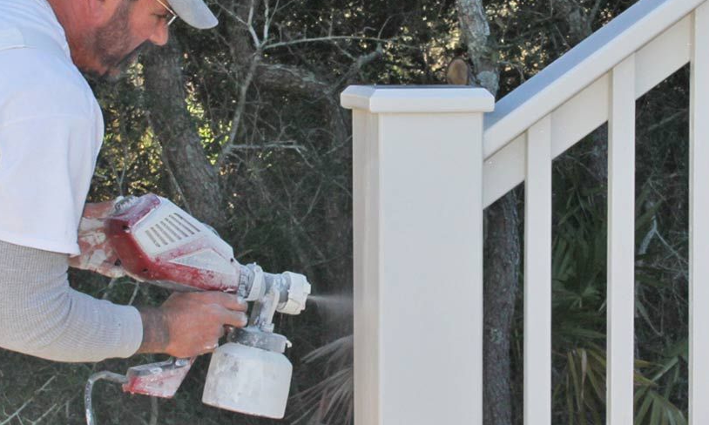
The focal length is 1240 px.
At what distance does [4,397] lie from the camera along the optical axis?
15.7 ft

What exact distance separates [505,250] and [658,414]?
92 centimetres

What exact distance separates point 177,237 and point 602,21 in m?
3.60

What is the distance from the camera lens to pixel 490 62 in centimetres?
501

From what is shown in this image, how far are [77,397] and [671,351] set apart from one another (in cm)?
244

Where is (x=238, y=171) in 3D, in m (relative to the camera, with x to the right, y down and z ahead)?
(-0.48, -0.17, 5.16)

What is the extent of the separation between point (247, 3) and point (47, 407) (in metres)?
1.80

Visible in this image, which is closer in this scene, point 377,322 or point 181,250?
point 377,322

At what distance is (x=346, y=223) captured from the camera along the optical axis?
5098 millimetres

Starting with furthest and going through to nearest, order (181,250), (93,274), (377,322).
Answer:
1. (93,274)
2. (181,250)
3. (377,322)

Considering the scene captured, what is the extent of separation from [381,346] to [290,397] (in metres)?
3.17

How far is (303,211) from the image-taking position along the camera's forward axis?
5.13 meters

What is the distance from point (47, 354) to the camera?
6.34 feet

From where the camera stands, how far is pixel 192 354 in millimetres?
2188

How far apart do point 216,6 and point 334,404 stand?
1.68 meters

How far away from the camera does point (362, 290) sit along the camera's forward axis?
6.64ft

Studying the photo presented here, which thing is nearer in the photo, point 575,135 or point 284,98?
point 575,135

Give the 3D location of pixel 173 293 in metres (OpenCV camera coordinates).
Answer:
(-0.33, 0.15, 2.27)

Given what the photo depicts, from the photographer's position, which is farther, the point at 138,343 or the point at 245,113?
the point at 245,113

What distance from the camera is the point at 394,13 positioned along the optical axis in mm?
5367

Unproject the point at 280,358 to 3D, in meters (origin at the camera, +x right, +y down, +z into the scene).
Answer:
(-0.14, 0.28, 2.37)

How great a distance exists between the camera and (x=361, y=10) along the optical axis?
211 inches

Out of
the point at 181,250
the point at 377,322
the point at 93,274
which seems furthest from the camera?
the point at 93,274
